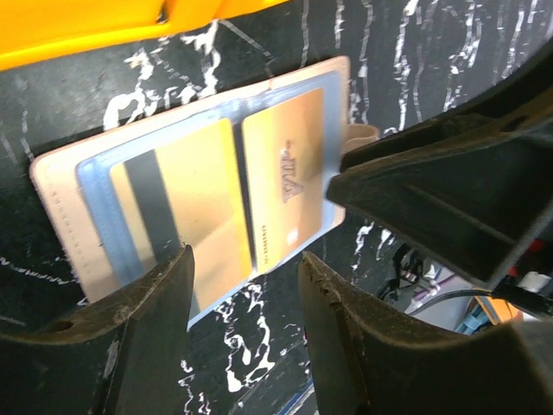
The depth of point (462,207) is 157 mm.
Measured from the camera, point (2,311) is 118 mm away.
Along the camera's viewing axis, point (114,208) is 129 mm out.
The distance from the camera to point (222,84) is 153 mm.
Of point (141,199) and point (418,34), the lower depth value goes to point (141,199).
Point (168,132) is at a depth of 137 mm.
